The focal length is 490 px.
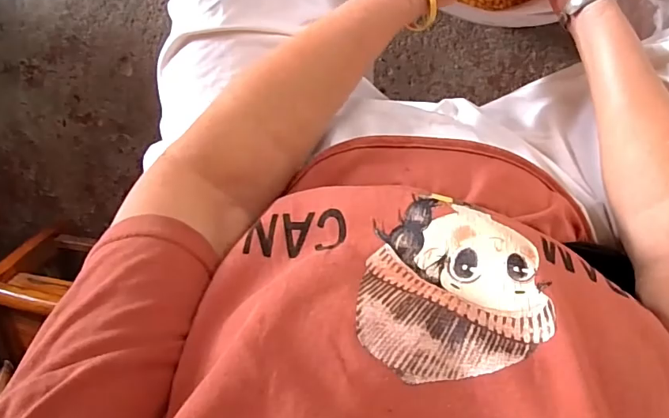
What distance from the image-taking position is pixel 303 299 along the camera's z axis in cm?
20.8

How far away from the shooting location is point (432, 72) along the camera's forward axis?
78.7 centimetres

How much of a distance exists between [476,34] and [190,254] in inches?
26.04

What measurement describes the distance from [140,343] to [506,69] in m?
0.74

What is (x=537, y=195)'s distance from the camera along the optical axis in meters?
0.32

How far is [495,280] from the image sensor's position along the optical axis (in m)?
0.22

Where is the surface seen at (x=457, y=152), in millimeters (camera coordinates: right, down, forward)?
(83, -39, 322)

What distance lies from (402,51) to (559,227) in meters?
0.54

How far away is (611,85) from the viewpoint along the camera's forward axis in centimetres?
32.8

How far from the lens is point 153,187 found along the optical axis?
0.28 metres

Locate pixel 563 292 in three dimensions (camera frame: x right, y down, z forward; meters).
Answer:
(0.105, 0.040, 0.206)

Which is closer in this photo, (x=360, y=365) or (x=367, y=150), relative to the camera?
(x=360, y=365)

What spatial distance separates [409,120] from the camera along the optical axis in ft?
1.16

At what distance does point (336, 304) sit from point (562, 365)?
99 mm

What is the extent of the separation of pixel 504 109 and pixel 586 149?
94 millimetres

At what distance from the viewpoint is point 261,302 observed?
20.5 centimetres

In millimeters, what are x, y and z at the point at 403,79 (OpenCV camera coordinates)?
(113, -221, 802)

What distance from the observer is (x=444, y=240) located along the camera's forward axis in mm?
241

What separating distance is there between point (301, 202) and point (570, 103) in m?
0.28
